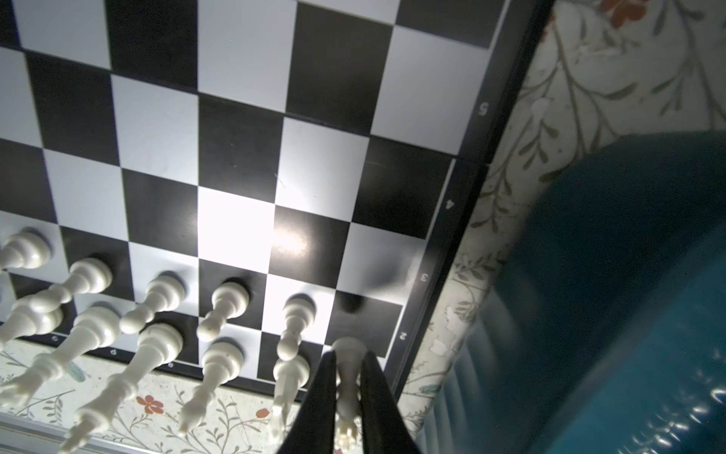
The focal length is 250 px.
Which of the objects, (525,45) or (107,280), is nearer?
(525,45)

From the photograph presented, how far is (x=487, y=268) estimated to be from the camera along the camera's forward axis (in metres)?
0.125

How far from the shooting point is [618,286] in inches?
2.38

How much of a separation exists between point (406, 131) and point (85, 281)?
5.86 inches

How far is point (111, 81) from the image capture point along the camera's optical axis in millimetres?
92

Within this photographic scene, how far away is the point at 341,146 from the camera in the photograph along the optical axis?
0.095 metres

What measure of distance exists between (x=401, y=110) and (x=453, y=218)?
0.044m

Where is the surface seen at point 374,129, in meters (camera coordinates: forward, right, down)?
(0.092, 0.009, -0.031)

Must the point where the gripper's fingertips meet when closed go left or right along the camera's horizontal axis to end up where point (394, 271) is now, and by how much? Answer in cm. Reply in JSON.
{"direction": "right", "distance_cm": 2.0}

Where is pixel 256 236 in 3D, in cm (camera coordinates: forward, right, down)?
(10.9, -4.0, 0.6)

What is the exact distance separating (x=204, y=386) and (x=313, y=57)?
135 mm

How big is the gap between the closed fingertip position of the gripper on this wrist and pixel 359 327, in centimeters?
2.8

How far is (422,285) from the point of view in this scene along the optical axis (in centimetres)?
11.2

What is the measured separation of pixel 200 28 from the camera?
0.278 ft

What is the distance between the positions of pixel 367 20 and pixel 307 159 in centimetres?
4.7

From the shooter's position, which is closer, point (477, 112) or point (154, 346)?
point (477, 112)

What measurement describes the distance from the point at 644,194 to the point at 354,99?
0.282 ft

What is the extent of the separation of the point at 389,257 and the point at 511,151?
0.067m

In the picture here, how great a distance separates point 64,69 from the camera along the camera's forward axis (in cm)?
9.1

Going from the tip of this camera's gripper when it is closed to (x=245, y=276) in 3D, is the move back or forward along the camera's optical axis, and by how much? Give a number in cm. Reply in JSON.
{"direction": "forward", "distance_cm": 2.1}

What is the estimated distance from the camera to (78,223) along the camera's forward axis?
112 millimetres

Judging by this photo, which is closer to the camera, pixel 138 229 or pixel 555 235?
pixel 555 235

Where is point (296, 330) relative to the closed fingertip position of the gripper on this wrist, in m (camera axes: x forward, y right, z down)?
(0.013, -0.022, -0.007)

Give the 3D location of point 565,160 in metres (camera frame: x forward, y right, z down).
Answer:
(0.106, 0.090, -0.024)

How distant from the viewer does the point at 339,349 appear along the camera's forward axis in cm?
9.5
